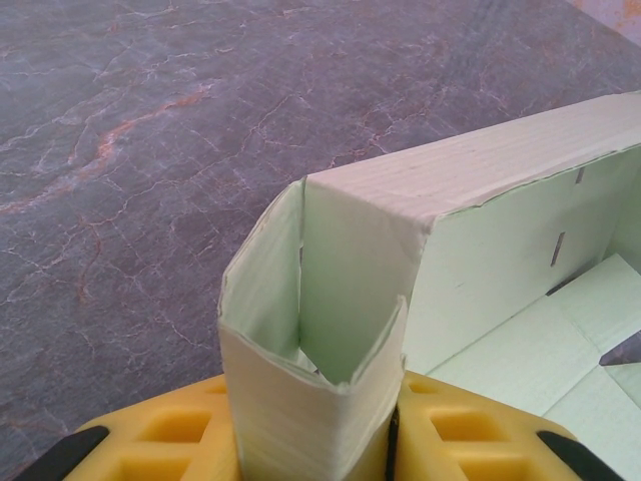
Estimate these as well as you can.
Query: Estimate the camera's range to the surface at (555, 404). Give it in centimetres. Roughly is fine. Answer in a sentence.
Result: The z-distance from the camera to the surface at (555, 404) is 17 cm.
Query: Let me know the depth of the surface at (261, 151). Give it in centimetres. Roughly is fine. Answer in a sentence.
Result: The distance from the camera to the surface at (261, 151) is 23 cm.
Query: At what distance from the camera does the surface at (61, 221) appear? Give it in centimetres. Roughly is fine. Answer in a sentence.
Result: Measured from the camera, the surface at (61, 221) is 17 cm away.
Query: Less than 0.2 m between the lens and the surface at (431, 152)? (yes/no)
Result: Yes.
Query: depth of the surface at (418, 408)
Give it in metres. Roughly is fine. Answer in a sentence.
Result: The distance from the camera to the surface at (418, 408) is 0.07 m.
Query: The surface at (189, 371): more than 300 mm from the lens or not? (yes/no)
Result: No.
